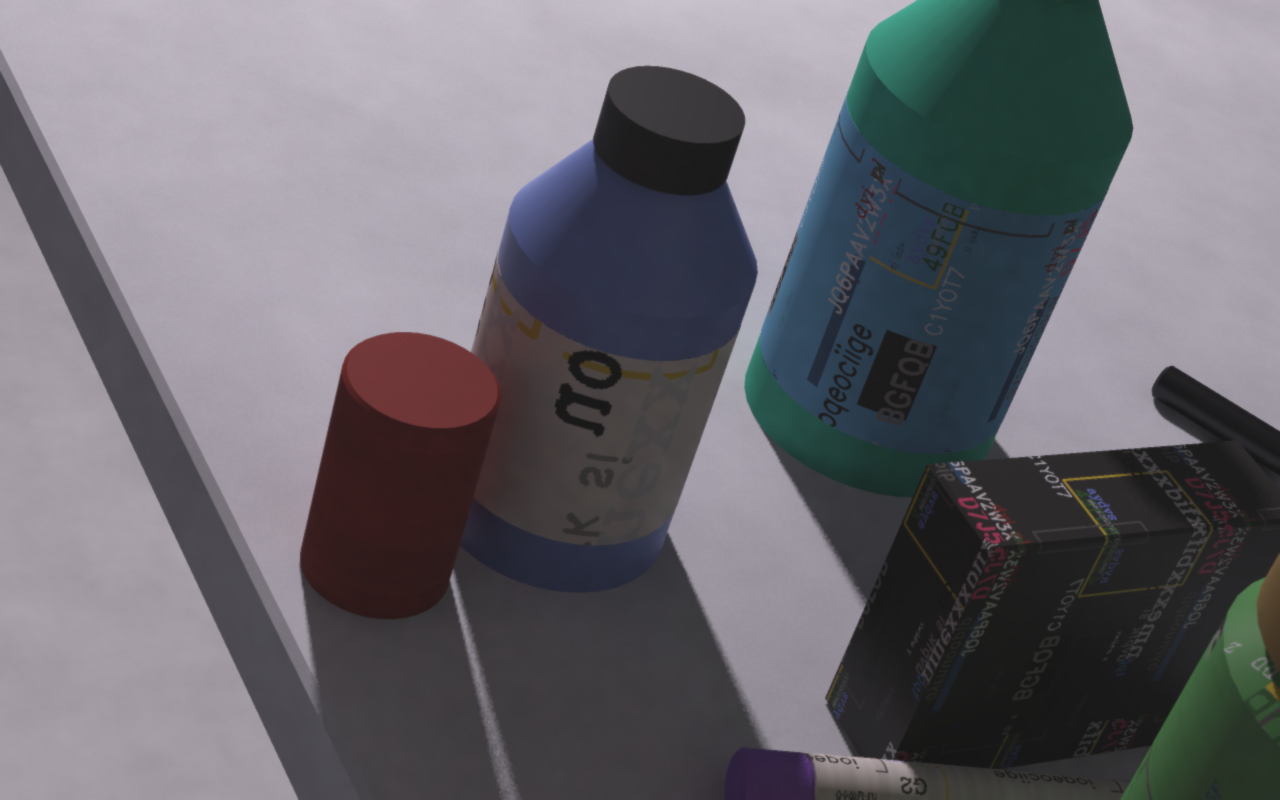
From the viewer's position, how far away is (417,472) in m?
0.463

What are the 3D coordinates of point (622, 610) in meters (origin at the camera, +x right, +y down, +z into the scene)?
(-0.004, 0.049, 0.512)

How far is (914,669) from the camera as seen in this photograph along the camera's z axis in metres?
0.472

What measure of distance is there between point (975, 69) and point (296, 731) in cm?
21.4

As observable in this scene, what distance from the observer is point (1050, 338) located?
655 millimetres

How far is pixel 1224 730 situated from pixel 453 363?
0.197 meters

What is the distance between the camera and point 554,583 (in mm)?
510

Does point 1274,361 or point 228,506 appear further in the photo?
point 1274,361

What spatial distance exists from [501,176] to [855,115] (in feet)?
0.474

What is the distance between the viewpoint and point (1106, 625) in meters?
0.480

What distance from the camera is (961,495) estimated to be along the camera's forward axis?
0.457 metres

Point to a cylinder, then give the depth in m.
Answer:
[398, 474], 0.463 m

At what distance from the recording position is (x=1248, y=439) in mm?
627

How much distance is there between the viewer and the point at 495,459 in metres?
0.497

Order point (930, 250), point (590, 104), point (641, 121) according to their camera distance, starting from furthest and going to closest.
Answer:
point (590, 104), point (930, 250), point (641, 121)

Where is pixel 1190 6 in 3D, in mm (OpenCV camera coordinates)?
(218, -156, 881)

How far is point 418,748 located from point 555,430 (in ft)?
0.246

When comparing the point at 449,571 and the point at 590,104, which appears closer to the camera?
the point at 449,571
